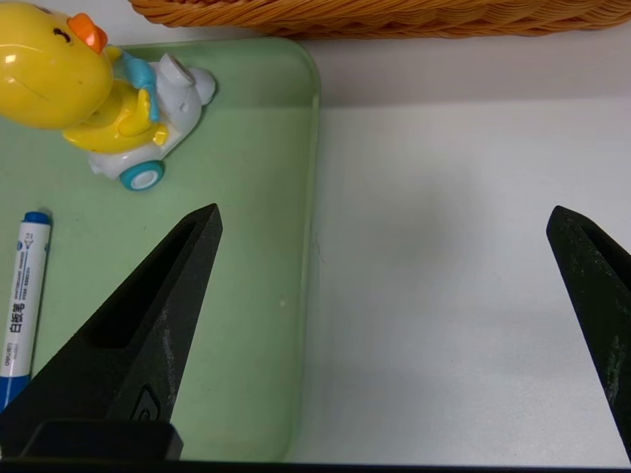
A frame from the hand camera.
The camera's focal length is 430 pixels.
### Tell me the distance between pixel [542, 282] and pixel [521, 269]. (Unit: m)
0.013 m

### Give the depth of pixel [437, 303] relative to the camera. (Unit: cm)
23.4 cm

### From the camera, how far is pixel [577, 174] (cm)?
22.7 cm

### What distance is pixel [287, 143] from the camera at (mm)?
270 mm

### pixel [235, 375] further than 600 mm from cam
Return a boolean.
false

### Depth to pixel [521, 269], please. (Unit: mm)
226 mm

